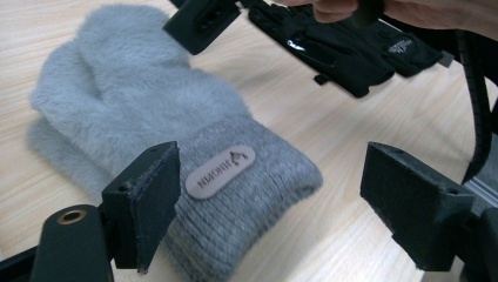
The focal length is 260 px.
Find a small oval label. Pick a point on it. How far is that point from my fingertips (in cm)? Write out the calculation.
Where the fingertips would meet: pixel (270, 157), depth ~ 11.4 cm
Small oval label: pixel (220, 172), depth ~ 11.8 cm
Forward = object depth - fingertip depth = 11.8 - 11.4 = 0.4 cm
Right of the fingertips ~ -2.3 cm
Down from the fingertips ~ 0.7 cm
Straight-line distance = sqrt(forward**2 + right**2 + down**2) = sqrt(0.4**2 + (-2.3)**2 + 0.7**2) = 2.4 cm
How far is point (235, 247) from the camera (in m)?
0.10
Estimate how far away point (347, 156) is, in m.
0.23
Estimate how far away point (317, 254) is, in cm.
17.2
